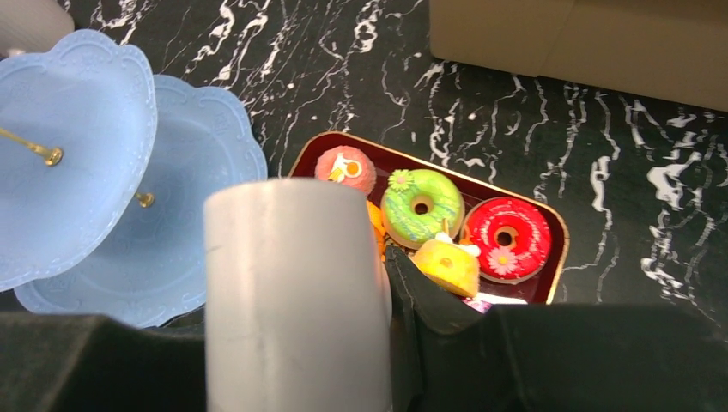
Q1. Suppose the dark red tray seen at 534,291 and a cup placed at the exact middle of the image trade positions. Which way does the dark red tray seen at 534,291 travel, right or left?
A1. left

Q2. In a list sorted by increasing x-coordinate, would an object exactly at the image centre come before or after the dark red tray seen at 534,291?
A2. before

